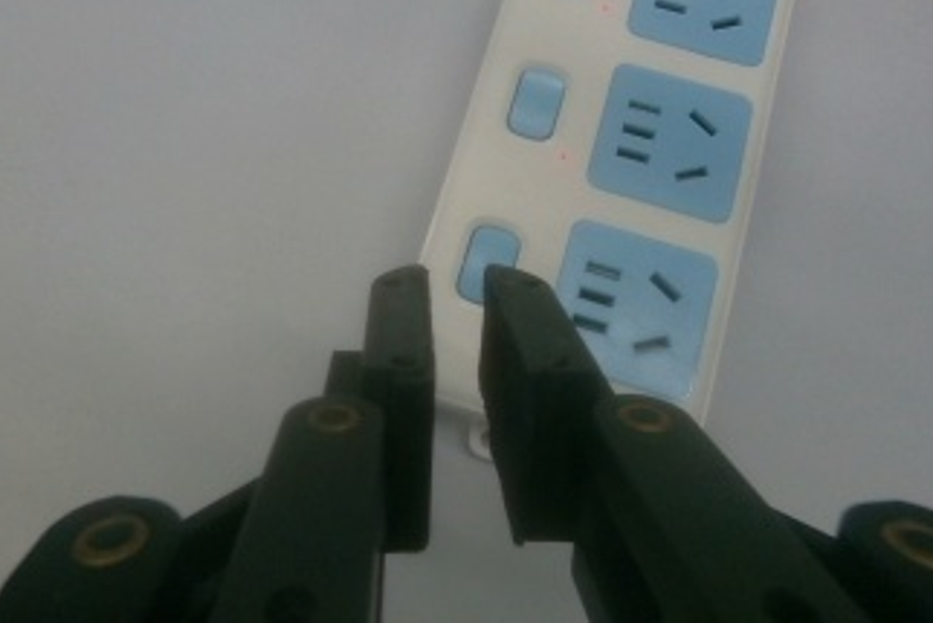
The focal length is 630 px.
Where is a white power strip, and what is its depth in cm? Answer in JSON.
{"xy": [598, 195], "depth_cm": 14.9}
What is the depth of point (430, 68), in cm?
18.9
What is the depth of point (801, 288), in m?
0.174
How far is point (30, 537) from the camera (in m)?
0.162
